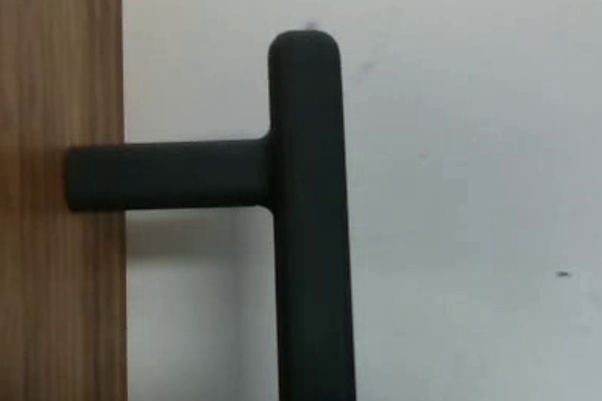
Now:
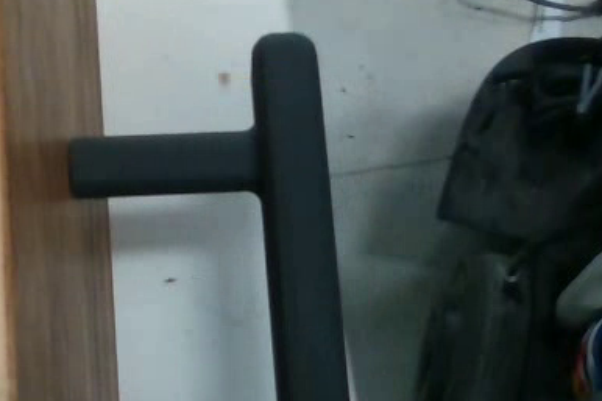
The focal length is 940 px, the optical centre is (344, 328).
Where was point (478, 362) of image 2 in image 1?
out of view
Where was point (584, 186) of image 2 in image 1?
out of view
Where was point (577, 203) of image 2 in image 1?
out of view
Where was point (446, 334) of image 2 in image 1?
out of view
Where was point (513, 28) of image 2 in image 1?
out of view
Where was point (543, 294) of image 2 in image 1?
out of view
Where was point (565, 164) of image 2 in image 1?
out of view
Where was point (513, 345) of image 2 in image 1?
out of view
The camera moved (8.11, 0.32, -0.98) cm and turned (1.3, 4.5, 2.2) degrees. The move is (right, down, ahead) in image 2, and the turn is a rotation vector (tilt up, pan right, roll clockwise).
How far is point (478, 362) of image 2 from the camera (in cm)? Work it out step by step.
In image 1: out of view, so can't triangulate
Estimated depth ≈ 62.6 cm
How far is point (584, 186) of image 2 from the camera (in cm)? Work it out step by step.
In image 1: out of view, so can't triangulate
Estimated depth ≈ 64.2 cm
